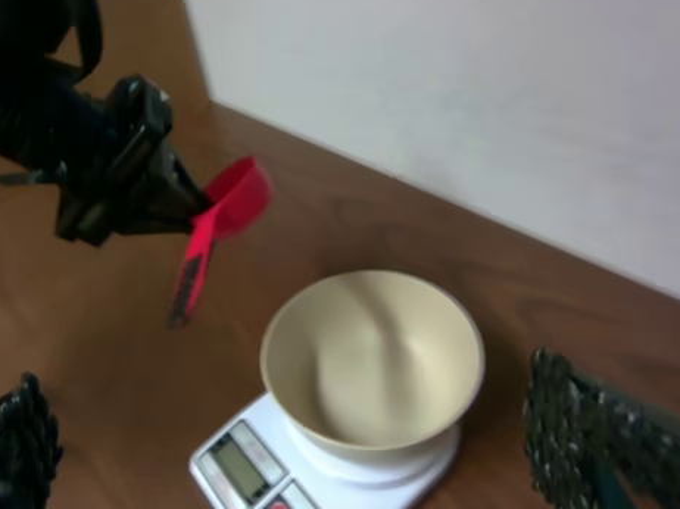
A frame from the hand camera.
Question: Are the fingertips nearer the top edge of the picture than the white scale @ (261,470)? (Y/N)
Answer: Y.

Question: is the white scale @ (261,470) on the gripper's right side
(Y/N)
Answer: N.

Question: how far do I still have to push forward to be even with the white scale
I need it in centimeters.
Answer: Looks like 21.1 cm.

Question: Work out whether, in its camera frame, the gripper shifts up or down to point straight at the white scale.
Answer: Down, toward the white scale.

